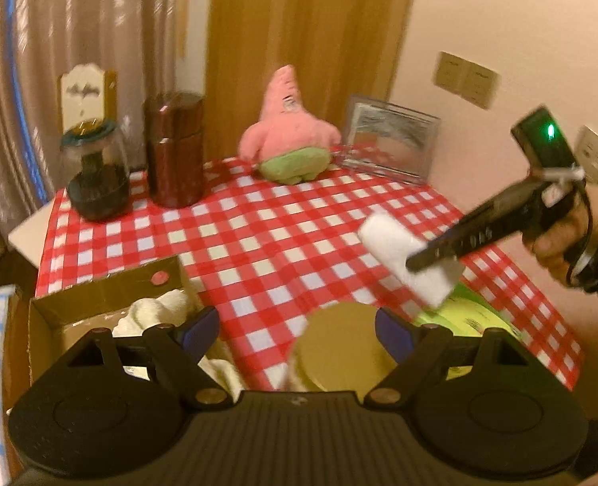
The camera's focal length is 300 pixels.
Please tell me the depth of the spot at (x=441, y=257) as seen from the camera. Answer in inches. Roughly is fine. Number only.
10
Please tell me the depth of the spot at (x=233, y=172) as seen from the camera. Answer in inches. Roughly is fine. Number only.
24
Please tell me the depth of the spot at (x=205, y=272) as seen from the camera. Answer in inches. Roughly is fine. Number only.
16
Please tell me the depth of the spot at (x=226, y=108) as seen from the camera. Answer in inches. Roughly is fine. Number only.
23
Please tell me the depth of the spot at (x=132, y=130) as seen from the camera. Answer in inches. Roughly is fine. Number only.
47
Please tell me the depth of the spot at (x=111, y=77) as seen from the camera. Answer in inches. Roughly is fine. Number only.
28
